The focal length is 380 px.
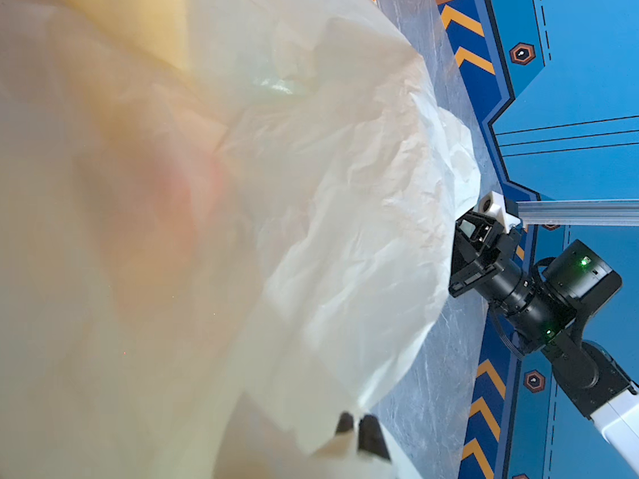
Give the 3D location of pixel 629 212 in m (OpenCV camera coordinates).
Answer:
(0.743, -0.060, 0.837)

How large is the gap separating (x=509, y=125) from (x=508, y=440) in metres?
0.64

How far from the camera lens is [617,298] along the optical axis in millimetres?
793

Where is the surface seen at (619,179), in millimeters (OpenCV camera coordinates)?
(691, -128, 801)

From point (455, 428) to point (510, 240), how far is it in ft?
1.50

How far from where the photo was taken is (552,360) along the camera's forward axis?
418 millimetres

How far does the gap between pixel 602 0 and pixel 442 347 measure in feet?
1.95

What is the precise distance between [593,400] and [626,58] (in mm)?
551

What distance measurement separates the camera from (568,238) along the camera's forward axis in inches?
36.07

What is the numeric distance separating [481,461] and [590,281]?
559mm

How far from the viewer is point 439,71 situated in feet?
2.10

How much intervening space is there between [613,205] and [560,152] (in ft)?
0.67

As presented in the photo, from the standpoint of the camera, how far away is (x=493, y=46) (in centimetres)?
67.2

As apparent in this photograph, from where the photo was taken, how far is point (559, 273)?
16.81 inches

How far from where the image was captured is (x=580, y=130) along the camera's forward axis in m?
0.74

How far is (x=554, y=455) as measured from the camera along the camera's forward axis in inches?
29.02

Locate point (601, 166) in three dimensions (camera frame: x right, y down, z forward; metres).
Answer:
(0.638, -0.155, 0.791)

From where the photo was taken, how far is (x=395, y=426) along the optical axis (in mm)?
561
